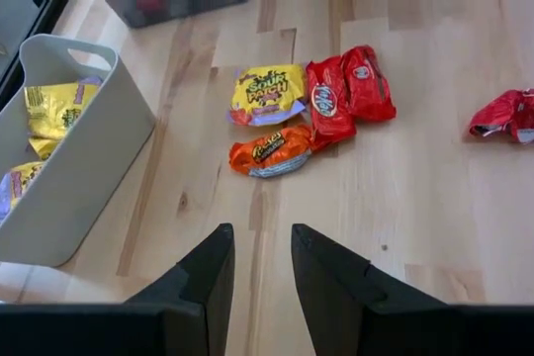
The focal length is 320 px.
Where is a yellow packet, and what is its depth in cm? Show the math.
Position in the image: (269, 94)
Edges: (233, 94), (305, 94)
Span in the image = 305 - 233 = 72 px
Physical span ≈ 6.6 cm
Depth = focal length × physical span / span in the image = 320 × 6.6 / 72 = 29.3 cm
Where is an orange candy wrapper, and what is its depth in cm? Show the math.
Position in the image: (267, 157)
Edges: (231, 167), (311, 142)
Span in the image = √((311 - 231)² + (167 - 142)²) = 84 px
Physical span ≈ 6.7 cm
Depth = focal length × physical span / span in the image = 320 × 6.7 / 84 = 25.5 cm
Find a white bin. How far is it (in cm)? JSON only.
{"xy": [39, 235], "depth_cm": 24.5}
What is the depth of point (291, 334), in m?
0.211
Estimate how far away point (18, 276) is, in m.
0.293
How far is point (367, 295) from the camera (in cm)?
6.1
